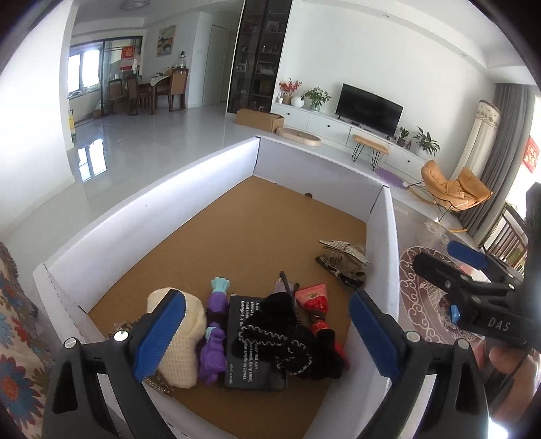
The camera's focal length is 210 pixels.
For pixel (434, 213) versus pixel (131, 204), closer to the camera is pixel (131, 204).
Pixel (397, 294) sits 16.5 centimeters from the camera.
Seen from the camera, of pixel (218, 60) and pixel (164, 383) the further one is pixel (218, 60).
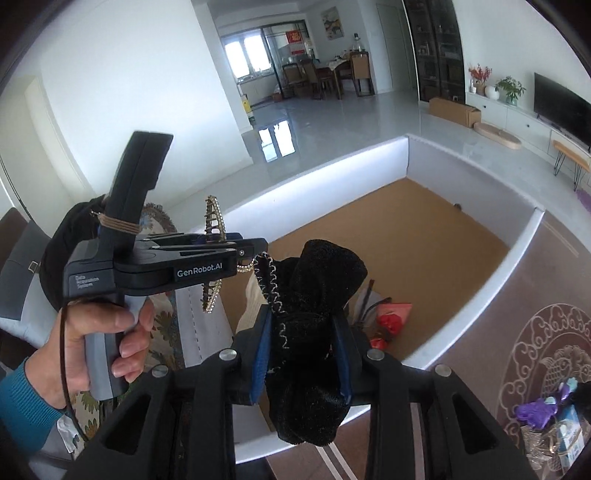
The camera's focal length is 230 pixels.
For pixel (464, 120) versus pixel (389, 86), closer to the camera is pixel (464, 120).
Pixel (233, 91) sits 248.4 centimeters from the camera.
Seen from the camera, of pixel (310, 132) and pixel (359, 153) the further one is pixel (310, 132).
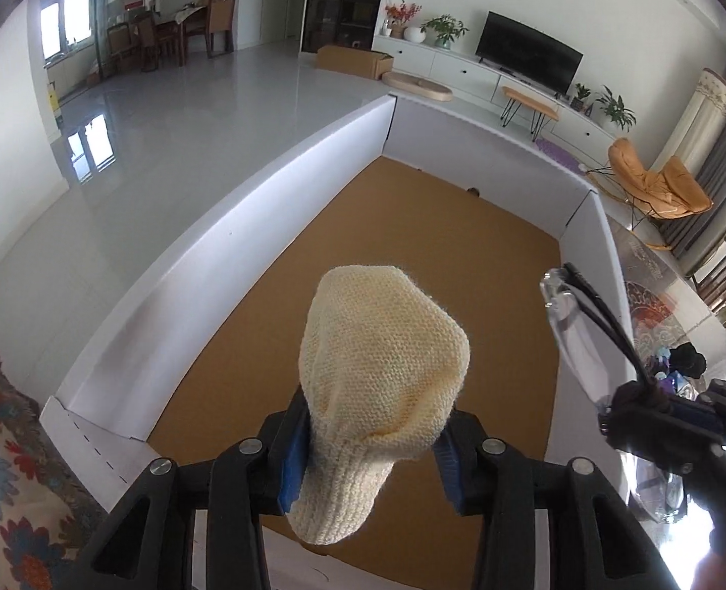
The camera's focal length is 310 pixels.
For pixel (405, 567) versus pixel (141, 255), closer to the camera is pixel (405, 567).
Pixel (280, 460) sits 7.0 centimeters from the camera.
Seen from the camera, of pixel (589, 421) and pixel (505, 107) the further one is pixel (505, 107).
